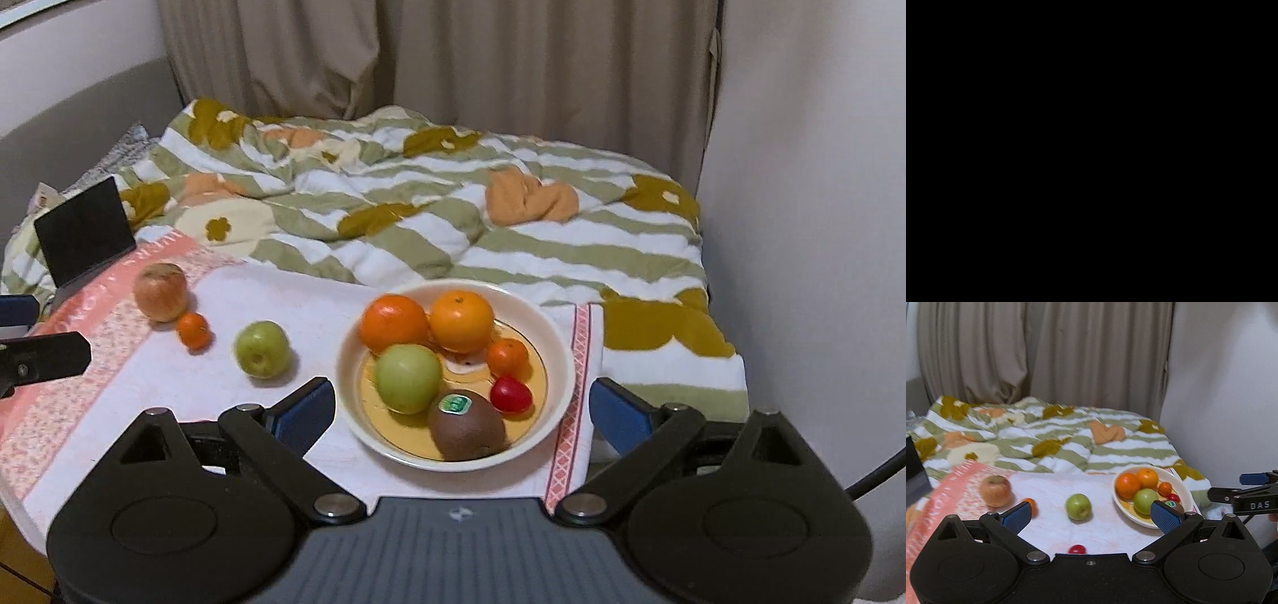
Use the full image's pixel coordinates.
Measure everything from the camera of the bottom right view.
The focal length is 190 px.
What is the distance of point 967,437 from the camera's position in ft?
2.784

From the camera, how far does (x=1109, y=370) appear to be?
136.7 cm

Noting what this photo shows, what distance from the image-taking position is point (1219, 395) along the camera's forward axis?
2.523 feet

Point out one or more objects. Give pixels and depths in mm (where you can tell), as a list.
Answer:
- small mandarin [1031, 503]
- green apple [1079, 507]: 340 mm
- reddish apple [996, 491]: 328 mm
- red tomato [1077, 549]: 277 mm

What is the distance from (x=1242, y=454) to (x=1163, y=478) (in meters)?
0.525

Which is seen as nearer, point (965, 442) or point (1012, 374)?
point (965, 442)

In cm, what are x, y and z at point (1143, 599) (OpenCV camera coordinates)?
(1.5, 4.2, 4.0)

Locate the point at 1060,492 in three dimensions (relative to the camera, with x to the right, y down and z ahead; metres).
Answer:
(-0.073, 0.091, 0.418)

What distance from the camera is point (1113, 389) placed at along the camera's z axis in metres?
1.470

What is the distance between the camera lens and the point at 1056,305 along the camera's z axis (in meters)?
1.014

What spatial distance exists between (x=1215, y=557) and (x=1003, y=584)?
0.074 m

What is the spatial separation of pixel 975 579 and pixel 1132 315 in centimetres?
155.5

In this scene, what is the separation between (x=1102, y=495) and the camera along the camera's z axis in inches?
16.70

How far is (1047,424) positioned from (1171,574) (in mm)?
1108

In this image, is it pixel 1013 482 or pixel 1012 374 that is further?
pixel 1012 374

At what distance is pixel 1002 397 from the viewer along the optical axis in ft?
4.369

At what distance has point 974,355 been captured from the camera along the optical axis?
1066mm

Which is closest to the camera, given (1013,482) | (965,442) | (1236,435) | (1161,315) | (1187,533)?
(1187,533)
